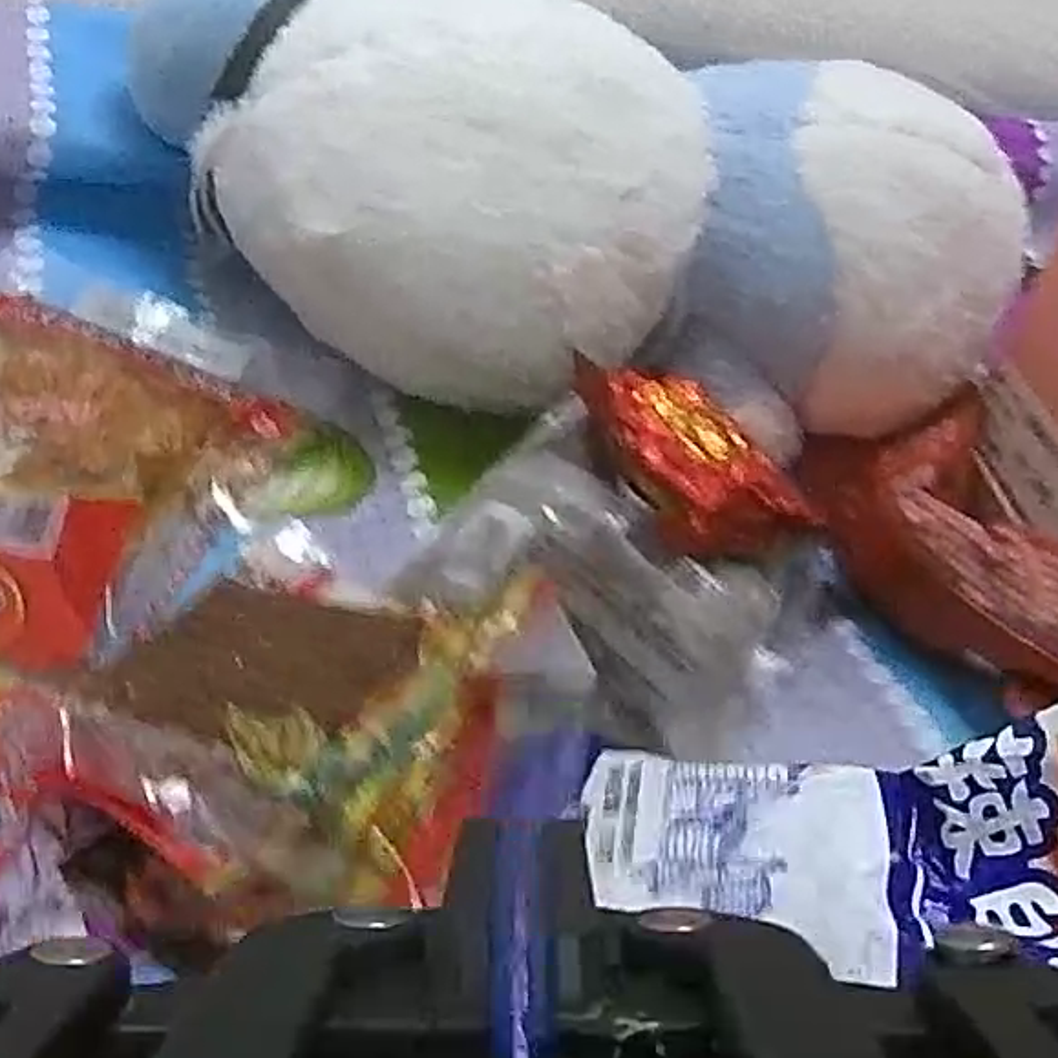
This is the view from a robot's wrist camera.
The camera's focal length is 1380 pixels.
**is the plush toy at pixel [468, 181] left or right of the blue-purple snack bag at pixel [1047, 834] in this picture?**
left

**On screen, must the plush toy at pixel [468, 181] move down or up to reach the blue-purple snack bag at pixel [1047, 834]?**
down

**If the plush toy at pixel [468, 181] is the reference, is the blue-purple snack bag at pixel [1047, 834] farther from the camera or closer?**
closer

